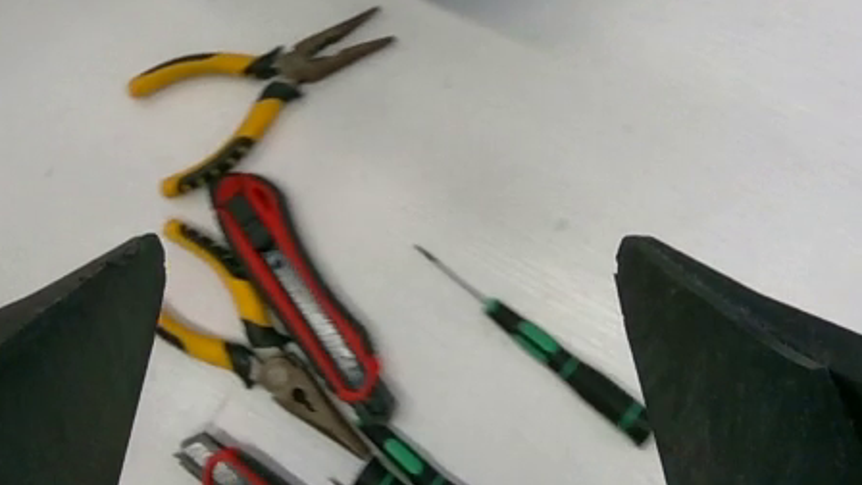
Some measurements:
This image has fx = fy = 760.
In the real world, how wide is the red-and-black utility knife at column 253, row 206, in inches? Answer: 1.2 in
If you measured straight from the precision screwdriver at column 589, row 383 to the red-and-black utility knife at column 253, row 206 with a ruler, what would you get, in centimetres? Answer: 19.4 cm
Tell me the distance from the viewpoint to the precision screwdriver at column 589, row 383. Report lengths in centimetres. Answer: 35.9 cm
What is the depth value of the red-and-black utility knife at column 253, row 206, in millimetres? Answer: 409 mm
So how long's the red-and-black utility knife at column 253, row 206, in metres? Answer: 0.152 m
